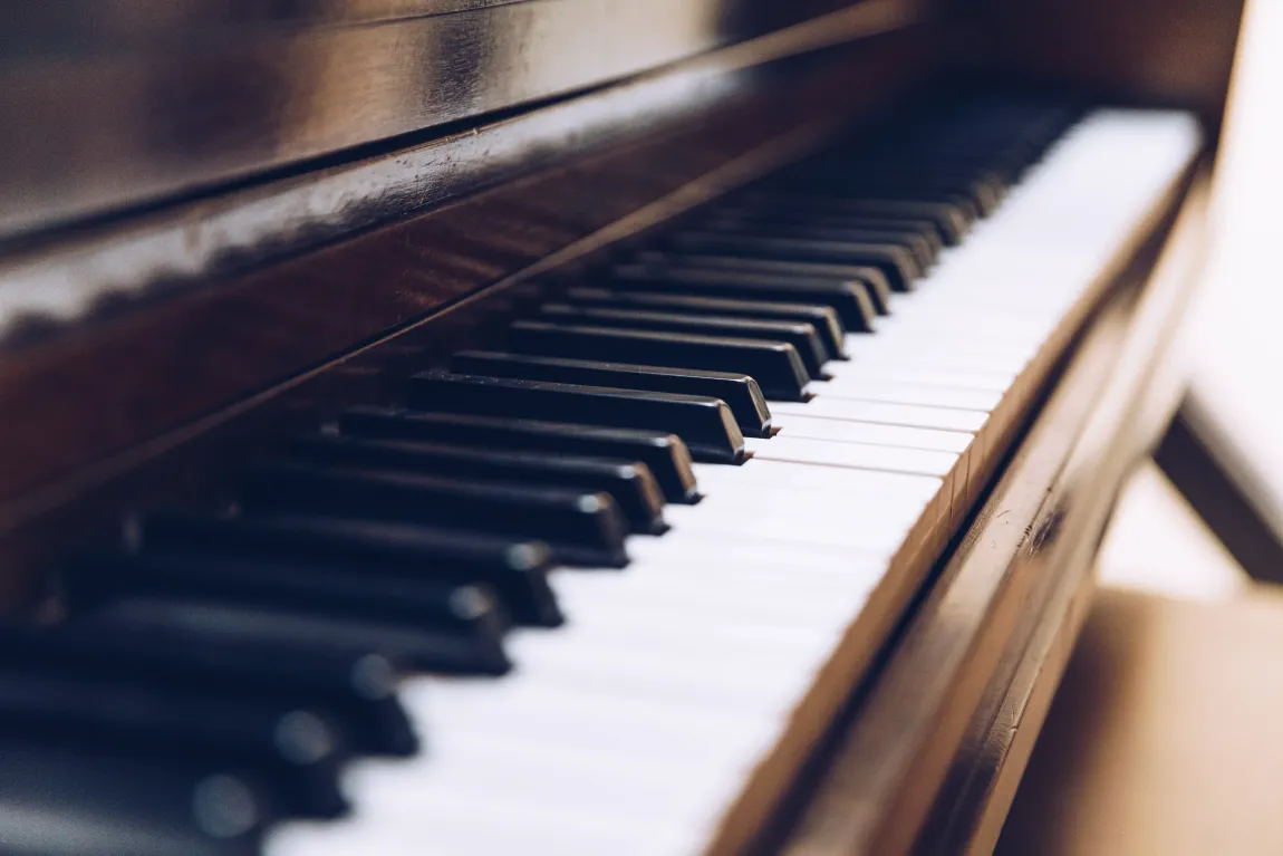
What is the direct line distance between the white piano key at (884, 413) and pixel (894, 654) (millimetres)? 97 millimeters
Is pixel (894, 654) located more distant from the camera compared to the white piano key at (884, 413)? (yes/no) No
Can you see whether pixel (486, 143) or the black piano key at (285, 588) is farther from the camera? Pixel (486, 143)
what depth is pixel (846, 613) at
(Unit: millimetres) 385 millimeters
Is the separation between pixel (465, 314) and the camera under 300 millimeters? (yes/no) No
